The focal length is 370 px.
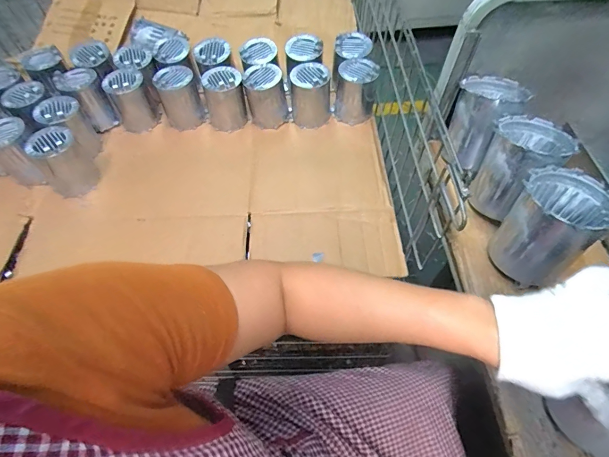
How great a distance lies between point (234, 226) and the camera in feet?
2.338

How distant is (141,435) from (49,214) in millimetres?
691

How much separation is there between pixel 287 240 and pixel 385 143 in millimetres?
326

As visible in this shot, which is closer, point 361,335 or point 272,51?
point 361,335

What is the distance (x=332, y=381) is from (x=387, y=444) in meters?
0.109

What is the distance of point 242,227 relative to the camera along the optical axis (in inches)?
28.11

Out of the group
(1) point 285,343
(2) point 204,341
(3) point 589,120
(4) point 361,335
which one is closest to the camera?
(2) point 204,341

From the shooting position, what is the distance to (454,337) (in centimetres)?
32.8

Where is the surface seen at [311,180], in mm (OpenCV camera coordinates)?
(14, -102, 776)

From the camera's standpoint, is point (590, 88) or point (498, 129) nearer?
point (498, 129)

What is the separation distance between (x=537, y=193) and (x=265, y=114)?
58.1cm

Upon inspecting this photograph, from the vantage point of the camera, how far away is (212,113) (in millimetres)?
820

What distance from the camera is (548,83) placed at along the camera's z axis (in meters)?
0.590

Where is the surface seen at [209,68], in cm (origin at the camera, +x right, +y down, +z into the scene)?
(-21.4, -35.6, 81.4)

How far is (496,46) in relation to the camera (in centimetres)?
52.8

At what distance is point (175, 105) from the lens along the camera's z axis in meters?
0.847

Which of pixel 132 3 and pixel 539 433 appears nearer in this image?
pixel 539 433

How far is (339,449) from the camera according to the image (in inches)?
18.51

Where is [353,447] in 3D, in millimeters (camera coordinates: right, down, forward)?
(63, 285, 479)

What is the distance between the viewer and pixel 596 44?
0.536m

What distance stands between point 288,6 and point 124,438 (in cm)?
123.0

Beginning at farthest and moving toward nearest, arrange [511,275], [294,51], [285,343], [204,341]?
[285,343]
[294,51]
[511,275]
[204,341]

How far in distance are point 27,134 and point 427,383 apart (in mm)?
872
